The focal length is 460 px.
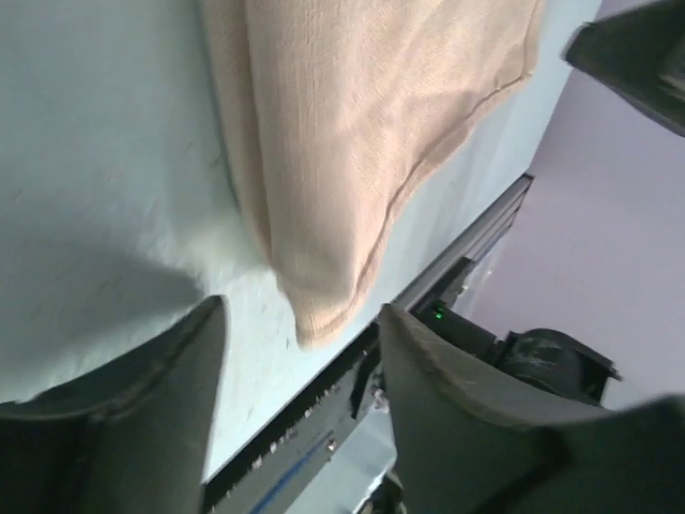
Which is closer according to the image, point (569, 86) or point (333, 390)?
point (333, 390)

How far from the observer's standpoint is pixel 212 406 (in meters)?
0.127

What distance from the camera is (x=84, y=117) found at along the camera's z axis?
0.280 ft

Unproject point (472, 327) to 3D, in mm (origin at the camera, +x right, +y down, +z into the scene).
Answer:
(113, 62, 414)

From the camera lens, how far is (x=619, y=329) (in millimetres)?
657

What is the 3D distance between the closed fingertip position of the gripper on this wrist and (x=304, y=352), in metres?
0.103

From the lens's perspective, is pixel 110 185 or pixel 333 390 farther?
pixel 333 390

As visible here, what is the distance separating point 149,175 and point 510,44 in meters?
0.243

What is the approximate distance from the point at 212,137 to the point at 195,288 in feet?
0.160

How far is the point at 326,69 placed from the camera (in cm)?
10.3

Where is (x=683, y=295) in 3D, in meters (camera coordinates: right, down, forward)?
(0.417, 0.047, 0.593)

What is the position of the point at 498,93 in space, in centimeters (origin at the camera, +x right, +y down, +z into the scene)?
(9.4, -10.0, 28.8)

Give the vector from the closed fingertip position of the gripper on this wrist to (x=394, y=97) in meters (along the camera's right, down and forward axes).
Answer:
(0.032, -0.077, 0.024)

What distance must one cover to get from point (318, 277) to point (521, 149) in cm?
40.5

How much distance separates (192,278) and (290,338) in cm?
9.2

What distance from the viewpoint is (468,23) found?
0.207m

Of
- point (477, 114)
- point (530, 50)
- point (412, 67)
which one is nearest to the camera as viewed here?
point (412, 67)

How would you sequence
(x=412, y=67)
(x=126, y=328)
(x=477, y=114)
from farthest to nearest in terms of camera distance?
1. (x=477, y=114)
2. (x=412, y=67)
3. (x=126, y=328)

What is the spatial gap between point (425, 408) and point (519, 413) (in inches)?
1.31

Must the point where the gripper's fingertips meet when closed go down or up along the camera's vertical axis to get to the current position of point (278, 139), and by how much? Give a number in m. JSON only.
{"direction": "up", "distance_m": 0.046}

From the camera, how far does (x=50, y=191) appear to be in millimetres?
87

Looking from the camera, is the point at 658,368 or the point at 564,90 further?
the point at 658,368

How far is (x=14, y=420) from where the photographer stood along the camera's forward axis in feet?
0.132

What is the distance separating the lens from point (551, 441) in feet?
0.160

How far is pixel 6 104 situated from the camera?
0.240 ft

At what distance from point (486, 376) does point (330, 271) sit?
0.062 meters

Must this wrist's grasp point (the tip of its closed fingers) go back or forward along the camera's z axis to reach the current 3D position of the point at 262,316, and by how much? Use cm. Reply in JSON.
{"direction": "forward", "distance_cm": 3.7}
